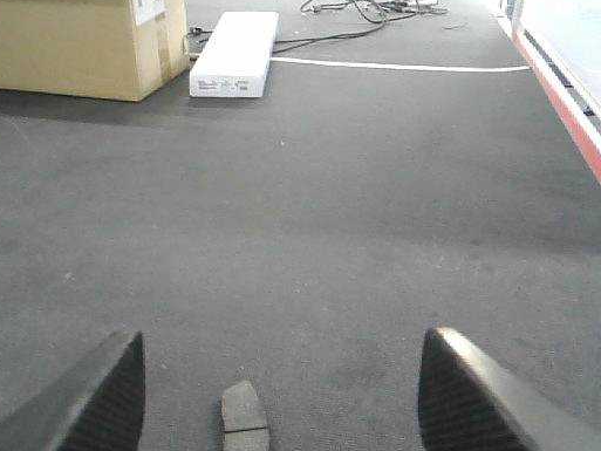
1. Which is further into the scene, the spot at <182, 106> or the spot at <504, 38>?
the spot at <504, 38>
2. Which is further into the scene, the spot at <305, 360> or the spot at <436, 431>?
the spot at <305, 360>
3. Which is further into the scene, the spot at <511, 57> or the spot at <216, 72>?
the spot at <511, 57>
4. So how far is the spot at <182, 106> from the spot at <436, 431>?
1.02 meters
